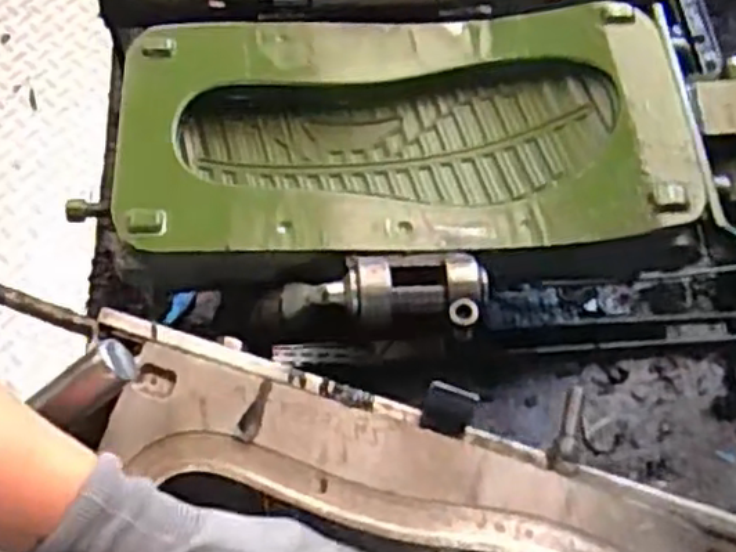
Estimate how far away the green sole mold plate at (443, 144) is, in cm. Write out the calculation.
Endpoints: (117, 152), (690, 126)
True span: about 36.3 cm
Apparent span = sqrt((690 - 117)^2 + (152 - 126)^2) = 574 px
Focal length: about 870 px
Distance from the camera = focal length * true span / apparent span = 870 * 36.3 / 574 = 55.0 cm
